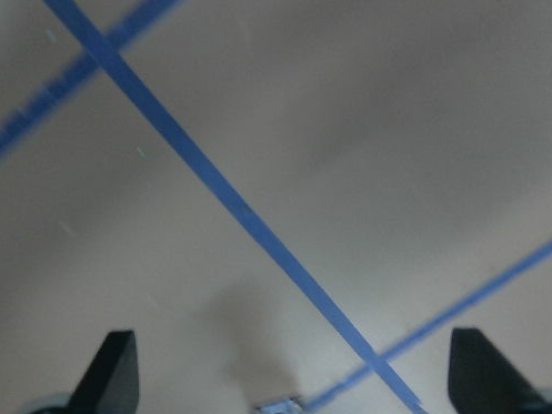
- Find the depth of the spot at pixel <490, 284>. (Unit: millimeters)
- 325 millimeters
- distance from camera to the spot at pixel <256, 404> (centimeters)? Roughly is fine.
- 33 centimeters
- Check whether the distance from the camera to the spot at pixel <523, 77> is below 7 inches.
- No
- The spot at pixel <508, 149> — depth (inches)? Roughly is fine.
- 11 inches
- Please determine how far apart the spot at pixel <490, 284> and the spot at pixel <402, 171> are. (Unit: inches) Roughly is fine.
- 4 inches
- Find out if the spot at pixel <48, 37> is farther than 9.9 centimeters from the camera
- Yes
